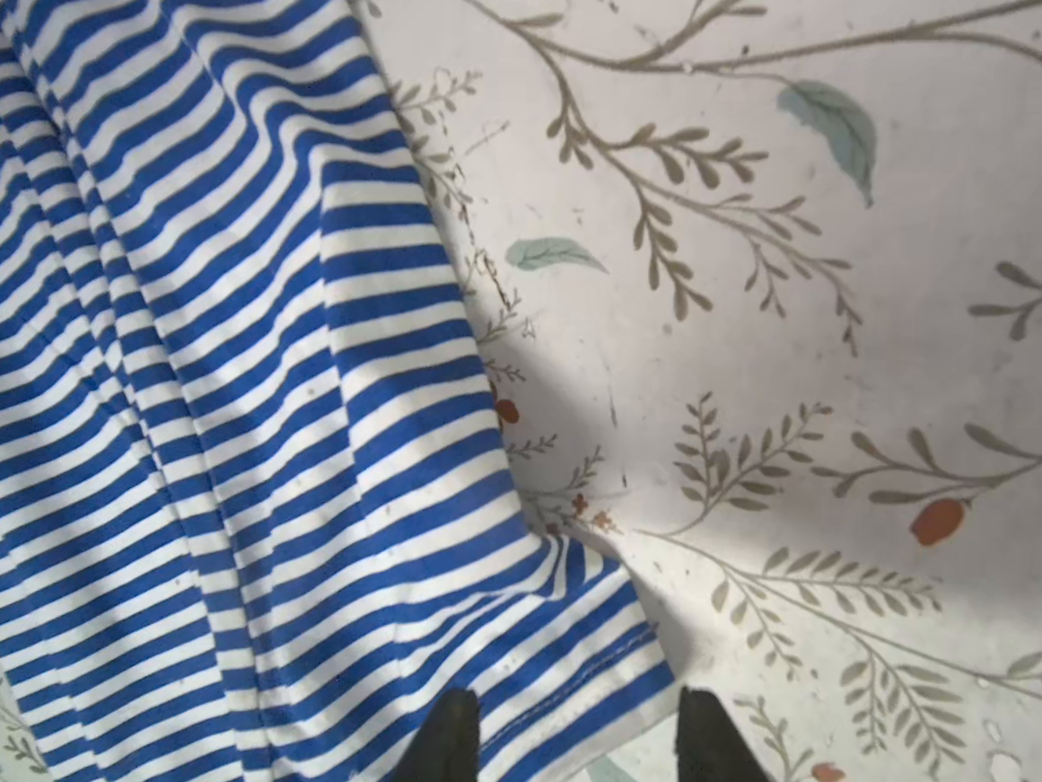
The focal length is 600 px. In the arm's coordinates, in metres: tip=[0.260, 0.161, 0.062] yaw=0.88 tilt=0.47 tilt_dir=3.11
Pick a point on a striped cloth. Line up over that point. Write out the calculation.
Striped cloth: at (60, 57)
Where the gripper would land: (643, 591)
Offset right in the image: about -0.157 m
Offset up in the image: about 0.124 m
Image right, in the arm's axes = (cos(yaw), sin(yaw)) = (cos(0.88), sin(0.88)) = (0.637, 0.771)
Image up, in the arm's axes = (-sin(yaw), cos(yaw)) = (-0.771, 0.637)
Move = offset right * image right + offset up * image up = -0.157 * (0.637, 0.771) + 0.124 * (-0.771, 0.637) = (-0.196, -0.042) m
New position = tip + move = (0.260, 0.161) + (-0.196, -0.042) = (0.064, 0.119) m
Distance to move = sqrt((-0.196)^2 + (-0.042)^2) = 0.200 m
Lined up before moving (within 0.02 m)? 0.200 >= 0.02, so no
